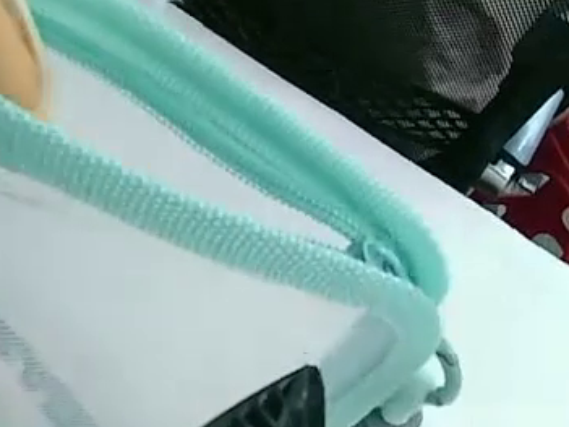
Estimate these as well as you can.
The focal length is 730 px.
Input: Need to know if the spot at (x=132, y=306) is further from the camera than the spot at (x=506, y=317).
Output: no
Input: the depth at the spot at (x=154, y=255)? Report lengths in cm.
Output: 36.9 centimetres
Input: the depth at the spot at (x=310, y=111)? Report lengths in cm.
Output: 48.4 centimetres
